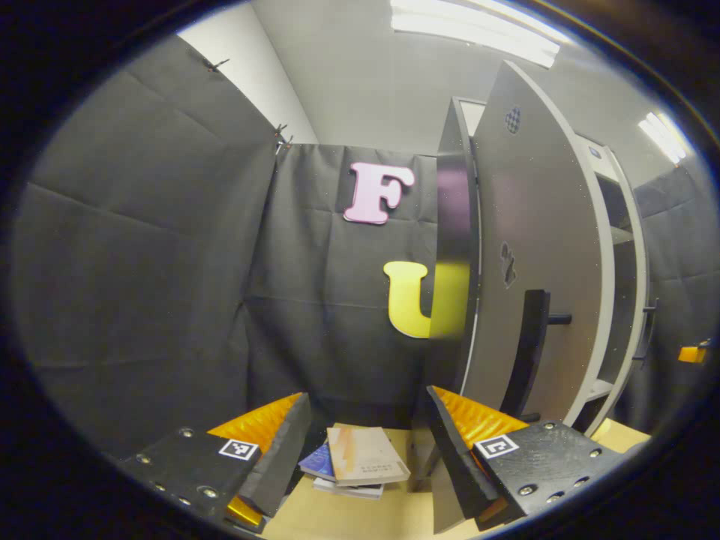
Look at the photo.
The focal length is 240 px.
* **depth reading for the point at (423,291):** 34.9 inches
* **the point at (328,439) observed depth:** 20.3 inches
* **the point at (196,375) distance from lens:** 20.5 inches
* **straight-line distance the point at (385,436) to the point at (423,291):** 23.7 inches
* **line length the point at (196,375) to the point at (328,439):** 17.4 inches
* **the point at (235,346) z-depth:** 28.0 inches
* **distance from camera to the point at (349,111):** 77.2 inches
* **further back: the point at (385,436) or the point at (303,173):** The point at (303,173)
